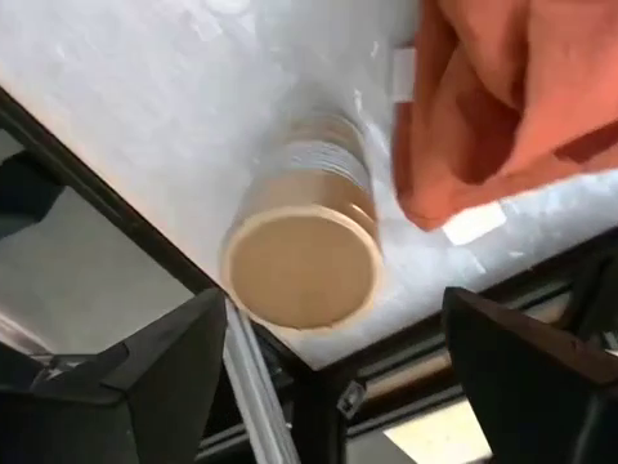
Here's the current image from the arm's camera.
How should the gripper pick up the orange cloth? Pinch a raised fold
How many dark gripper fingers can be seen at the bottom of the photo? Two
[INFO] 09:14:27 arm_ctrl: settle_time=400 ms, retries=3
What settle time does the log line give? 400 ms
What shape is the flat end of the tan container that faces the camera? Round
